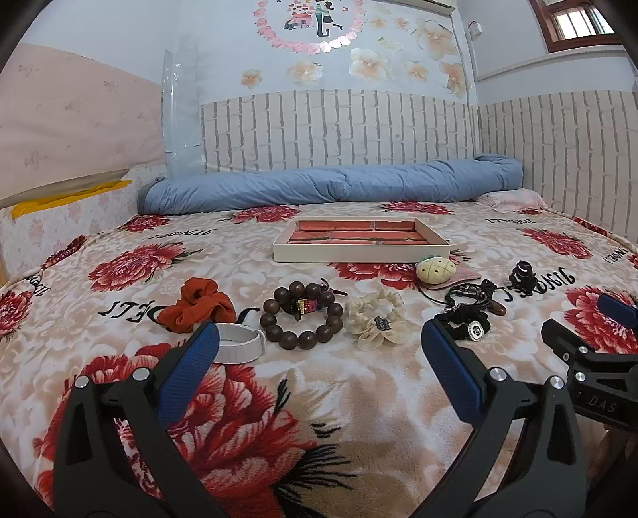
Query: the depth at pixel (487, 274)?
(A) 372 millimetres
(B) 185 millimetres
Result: (A)
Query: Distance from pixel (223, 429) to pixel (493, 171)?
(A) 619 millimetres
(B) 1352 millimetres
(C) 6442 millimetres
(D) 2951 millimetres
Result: (B)
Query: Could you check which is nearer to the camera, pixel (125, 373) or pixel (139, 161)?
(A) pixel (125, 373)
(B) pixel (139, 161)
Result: (A)
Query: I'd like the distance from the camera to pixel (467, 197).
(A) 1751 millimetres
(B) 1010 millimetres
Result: (B)
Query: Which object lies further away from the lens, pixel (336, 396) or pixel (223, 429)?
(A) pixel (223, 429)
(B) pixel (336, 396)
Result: (B)
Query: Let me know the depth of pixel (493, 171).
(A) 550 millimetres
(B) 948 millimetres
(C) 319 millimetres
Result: (B)
